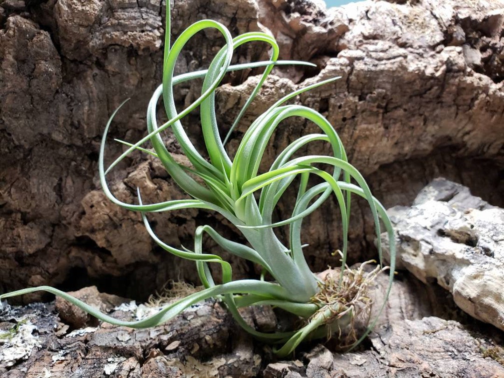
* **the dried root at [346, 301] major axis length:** 1.8 inches
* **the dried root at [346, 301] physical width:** 1.2 inches
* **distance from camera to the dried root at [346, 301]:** 11.4 inches
